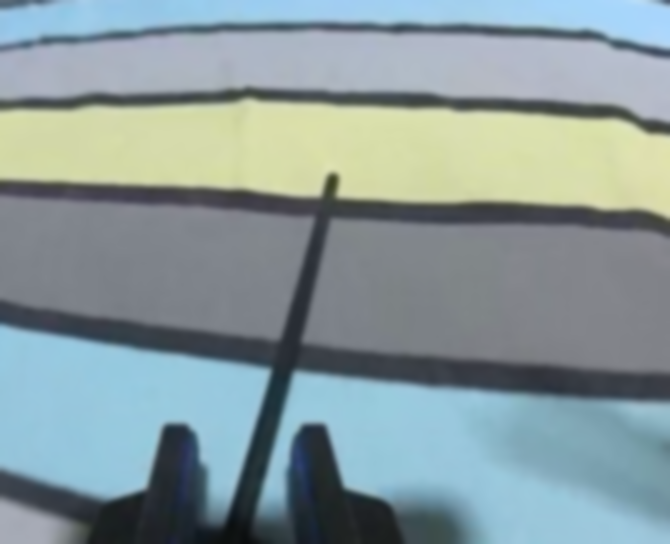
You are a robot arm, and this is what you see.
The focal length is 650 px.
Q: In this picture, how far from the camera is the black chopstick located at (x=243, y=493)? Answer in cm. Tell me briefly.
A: Around 14 centimeters.
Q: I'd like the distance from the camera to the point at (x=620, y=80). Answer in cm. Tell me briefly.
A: Looks like 22 centimeters.
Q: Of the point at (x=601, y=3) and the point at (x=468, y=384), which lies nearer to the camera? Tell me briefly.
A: The point at (x=468, y=384) is nearer.
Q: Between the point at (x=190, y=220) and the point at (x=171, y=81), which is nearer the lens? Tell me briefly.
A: The point at (x=190, y=220) is in front.
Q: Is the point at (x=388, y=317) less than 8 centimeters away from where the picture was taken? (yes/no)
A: No
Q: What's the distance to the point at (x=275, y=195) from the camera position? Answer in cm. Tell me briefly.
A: I'd estimate 20 centimeters.
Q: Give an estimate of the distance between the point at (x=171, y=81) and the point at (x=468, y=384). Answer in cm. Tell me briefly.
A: Looks like 17 centimeters.
